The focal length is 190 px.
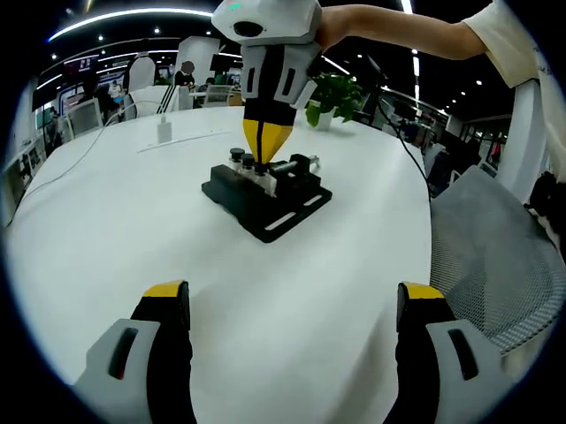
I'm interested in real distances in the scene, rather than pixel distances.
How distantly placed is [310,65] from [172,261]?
0.212 metres

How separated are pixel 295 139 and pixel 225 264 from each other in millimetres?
493

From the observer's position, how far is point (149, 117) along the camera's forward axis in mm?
660

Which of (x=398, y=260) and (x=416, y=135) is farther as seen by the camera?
(x=416, y=135)

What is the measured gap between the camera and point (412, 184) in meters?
0.458

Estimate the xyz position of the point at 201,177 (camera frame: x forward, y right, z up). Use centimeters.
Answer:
(27.1, -14.1, 4.4)

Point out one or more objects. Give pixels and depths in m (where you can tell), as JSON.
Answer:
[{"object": "vise", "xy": [266, 199], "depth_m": 0.200}, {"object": "grey mesh chair", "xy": [495, 266]}]

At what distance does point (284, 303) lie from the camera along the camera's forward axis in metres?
0.137

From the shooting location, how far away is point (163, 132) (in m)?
0.355

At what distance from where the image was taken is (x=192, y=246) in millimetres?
163

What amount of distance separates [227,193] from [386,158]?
2.080ft

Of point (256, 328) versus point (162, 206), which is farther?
point (162, 206)

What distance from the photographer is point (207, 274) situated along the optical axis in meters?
0.144

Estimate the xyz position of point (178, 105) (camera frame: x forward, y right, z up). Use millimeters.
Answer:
(846, -660, 591)

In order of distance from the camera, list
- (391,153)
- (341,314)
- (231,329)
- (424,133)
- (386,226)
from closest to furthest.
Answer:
(231,329), (341,314), (386,226), (391,153), (424,133)

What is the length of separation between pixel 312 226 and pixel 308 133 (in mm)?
540

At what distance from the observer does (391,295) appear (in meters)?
0.154

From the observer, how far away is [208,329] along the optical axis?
0.104 meters
